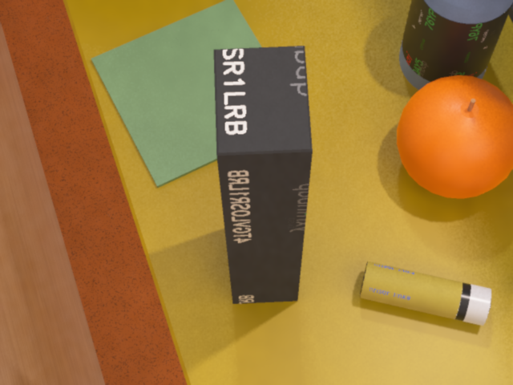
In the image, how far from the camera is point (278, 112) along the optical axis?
0.38 metres

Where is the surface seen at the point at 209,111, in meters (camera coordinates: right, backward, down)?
(-0.029, -0.595, -0.050)

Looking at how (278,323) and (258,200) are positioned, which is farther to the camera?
(278,323)

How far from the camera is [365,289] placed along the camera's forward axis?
1.747ft

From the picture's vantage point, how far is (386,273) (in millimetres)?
532

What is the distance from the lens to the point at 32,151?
1342mm

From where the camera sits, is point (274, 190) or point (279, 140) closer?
point (279, 140)

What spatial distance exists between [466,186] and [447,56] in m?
0.08

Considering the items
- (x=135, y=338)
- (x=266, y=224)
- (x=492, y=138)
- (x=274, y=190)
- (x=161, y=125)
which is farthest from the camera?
(x=135, y=338)

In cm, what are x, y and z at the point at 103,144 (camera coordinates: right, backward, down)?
(-22.9, -144.3, -7.2)

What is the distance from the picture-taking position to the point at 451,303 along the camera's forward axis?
527 millimetres

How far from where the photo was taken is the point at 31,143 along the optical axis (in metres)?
1.38

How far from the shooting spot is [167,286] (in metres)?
0.55

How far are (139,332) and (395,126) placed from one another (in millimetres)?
808

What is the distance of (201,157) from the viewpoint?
58.2cm

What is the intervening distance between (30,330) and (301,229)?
1.314 ft

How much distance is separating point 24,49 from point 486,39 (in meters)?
1.09
